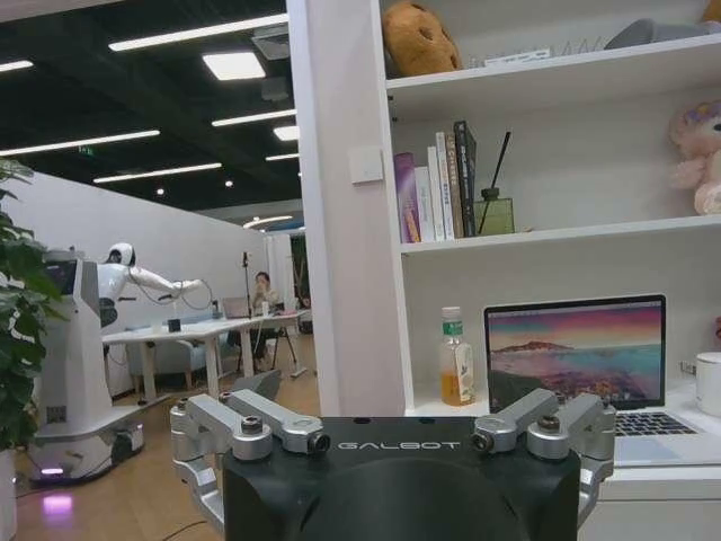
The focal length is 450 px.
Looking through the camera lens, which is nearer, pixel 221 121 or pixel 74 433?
pixel 74 433

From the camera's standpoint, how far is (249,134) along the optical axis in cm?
646.4

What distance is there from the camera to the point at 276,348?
5318 mm

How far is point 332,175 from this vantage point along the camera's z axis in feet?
3.927

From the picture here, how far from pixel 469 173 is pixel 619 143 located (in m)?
0.436

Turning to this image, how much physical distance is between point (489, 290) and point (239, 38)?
482.9cm

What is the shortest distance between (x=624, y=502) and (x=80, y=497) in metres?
2.645

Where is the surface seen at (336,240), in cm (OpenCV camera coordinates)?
(-6.6, -9.6, 119.8)

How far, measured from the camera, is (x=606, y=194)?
1.095 meters

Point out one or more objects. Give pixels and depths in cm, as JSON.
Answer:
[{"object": "laptop", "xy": [576, 353], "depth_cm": 77.0}]

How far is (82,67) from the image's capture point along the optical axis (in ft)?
14.709

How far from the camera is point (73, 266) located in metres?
2.533

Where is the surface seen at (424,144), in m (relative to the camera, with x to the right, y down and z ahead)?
(0.164, -0.339, 1.148)

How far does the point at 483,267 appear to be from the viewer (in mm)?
1133

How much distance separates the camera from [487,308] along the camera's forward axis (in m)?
0.775

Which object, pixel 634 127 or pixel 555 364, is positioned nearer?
pixel 555 364

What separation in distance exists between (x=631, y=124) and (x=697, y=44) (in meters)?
0.249

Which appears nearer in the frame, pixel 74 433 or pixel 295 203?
pixel 74 433
